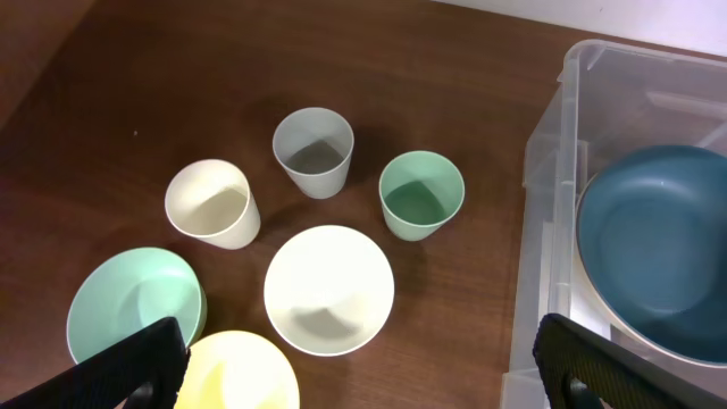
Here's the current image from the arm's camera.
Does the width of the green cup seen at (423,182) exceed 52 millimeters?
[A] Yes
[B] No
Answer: [A] Yes
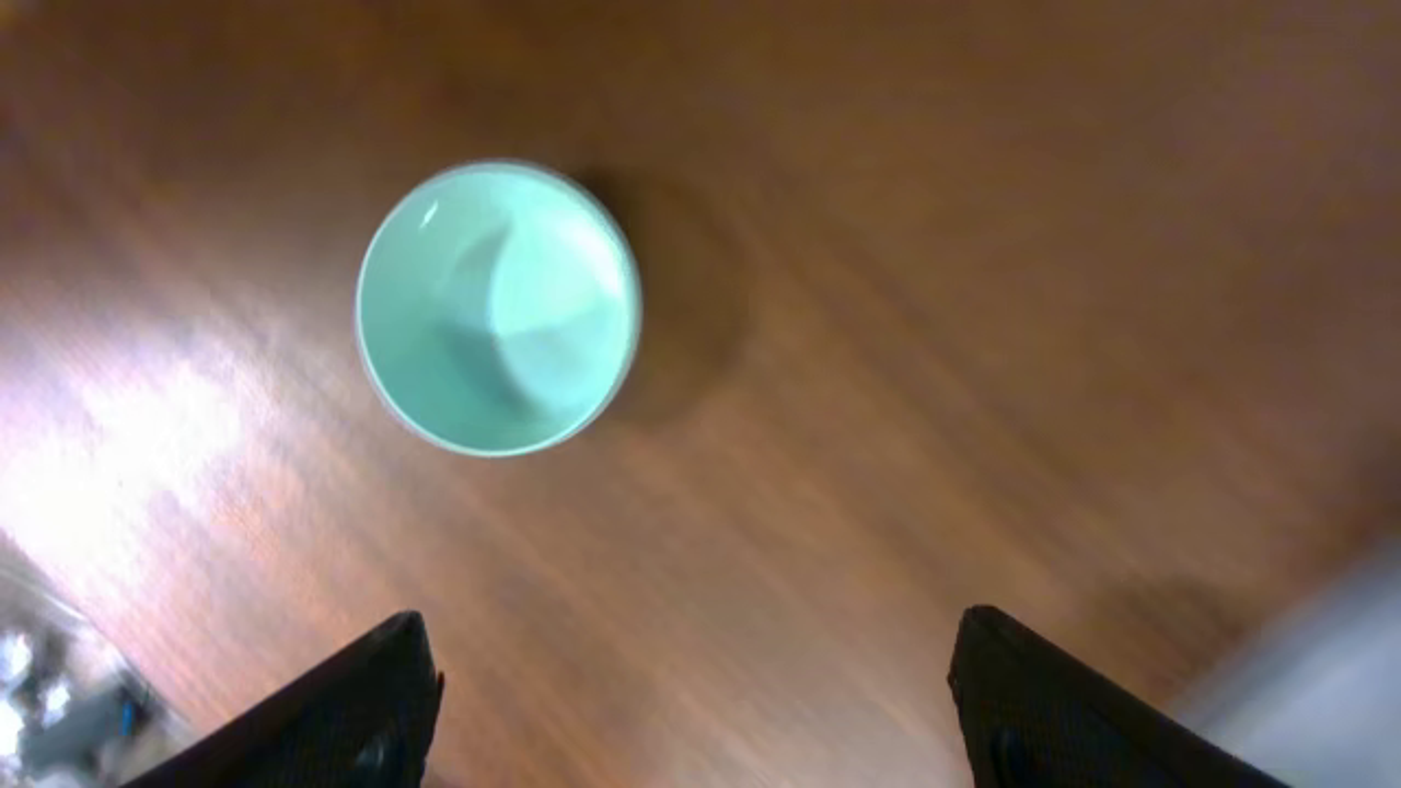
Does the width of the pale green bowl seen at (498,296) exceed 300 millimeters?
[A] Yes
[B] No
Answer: [B] No
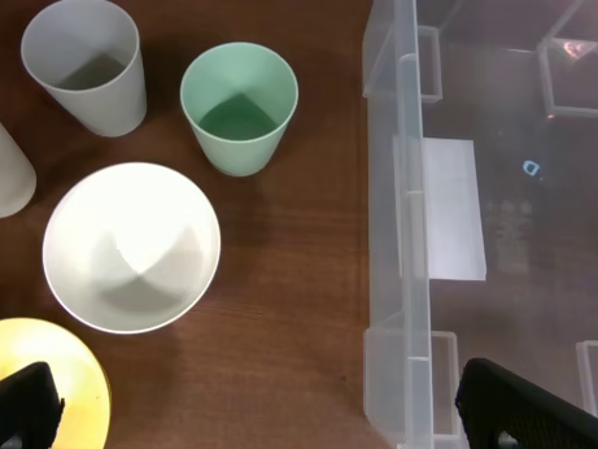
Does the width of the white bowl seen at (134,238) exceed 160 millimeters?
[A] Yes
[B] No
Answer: [B] No
